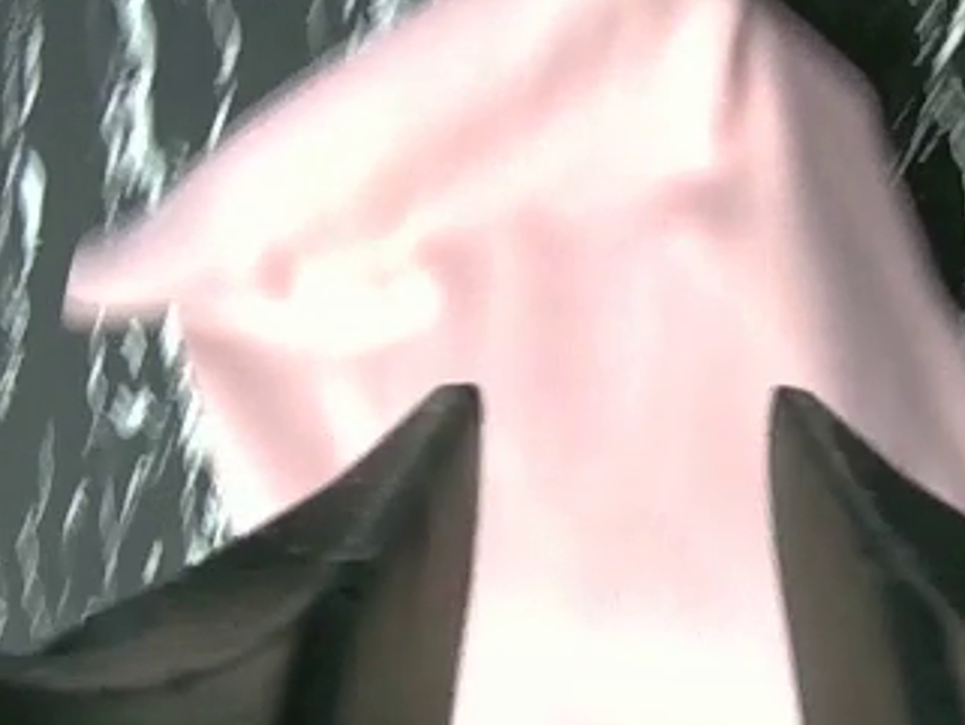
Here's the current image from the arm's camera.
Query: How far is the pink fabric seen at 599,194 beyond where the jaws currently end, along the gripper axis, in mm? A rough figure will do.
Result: around 76 millimeters
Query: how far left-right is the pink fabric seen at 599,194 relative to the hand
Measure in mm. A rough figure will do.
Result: left 5 millimeters
